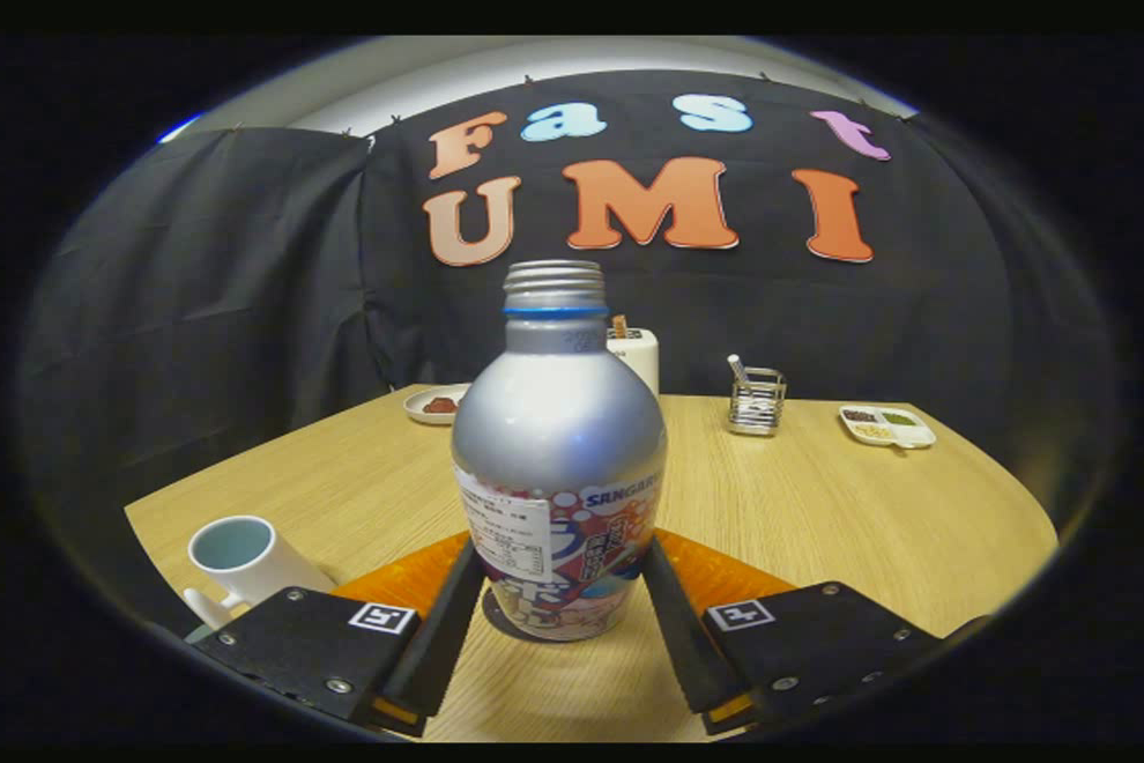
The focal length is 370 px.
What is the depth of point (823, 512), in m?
0.28
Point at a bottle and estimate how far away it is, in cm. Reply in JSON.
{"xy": [559, 422], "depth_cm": 9.4}
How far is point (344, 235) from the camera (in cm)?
95.6
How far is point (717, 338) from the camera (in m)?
0.75
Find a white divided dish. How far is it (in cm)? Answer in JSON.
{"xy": [421, 416], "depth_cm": 66.0}
